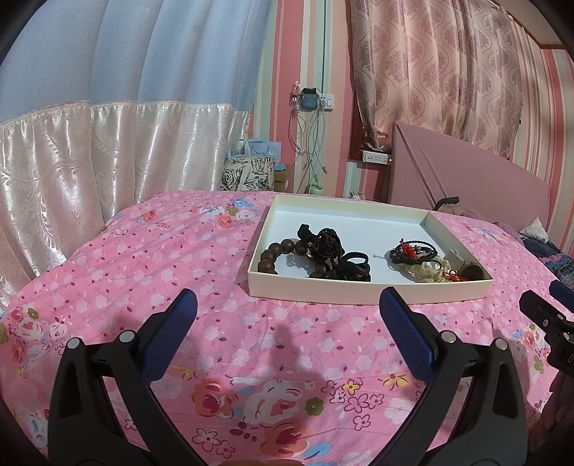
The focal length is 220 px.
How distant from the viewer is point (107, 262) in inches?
8.92

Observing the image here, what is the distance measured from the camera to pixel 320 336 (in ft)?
0.59

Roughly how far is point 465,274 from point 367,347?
0.589 ft

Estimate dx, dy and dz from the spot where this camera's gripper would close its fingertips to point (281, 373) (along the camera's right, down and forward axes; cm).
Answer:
(-0.3, 7.7, 1.5)

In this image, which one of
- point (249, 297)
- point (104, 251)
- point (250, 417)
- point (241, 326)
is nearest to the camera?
point (250, 417)

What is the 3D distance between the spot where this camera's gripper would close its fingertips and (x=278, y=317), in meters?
0.09

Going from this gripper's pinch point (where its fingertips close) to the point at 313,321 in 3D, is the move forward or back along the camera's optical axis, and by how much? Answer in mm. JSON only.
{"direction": "forward", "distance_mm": 67}

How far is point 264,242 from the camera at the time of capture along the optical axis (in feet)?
0.98

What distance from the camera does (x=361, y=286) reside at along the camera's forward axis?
0.664 feet

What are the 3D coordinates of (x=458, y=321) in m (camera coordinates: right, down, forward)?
(0.198, 0.106, 0.180)

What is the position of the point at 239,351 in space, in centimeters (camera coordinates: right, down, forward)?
(-3.9, 10.2, 16.2)

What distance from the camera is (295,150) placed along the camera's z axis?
1145mm

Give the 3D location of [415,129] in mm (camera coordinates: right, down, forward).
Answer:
(701, -538, 959)

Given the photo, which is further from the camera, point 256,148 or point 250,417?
point 256,148

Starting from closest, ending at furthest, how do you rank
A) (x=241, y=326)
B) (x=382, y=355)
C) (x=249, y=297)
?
(x=382, y=355) < (x=241, y=326) < (x=249, y=297)

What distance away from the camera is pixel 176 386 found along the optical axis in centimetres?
12.1

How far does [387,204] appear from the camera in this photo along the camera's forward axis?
40.8 centimetres

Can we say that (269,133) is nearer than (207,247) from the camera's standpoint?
No

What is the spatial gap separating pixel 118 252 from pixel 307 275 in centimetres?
26.9

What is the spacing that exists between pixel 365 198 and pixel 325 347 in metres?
1.17

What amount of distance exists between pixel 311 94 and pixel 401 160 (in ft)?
1.88

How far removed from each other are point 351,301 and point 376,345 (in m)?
0.06

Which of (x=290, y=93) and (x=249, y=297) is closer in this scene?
(x=249, y=297)

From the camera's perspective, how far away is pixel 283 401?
4.83 inches

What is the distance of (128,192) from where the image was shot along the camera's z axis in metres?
0.39

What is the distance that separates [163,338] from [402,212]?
447 millimetres

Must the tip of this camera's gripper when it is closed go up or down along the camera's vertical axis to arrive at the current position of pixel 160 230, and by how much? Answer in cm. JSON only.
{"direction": "up", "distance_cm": 3.3}
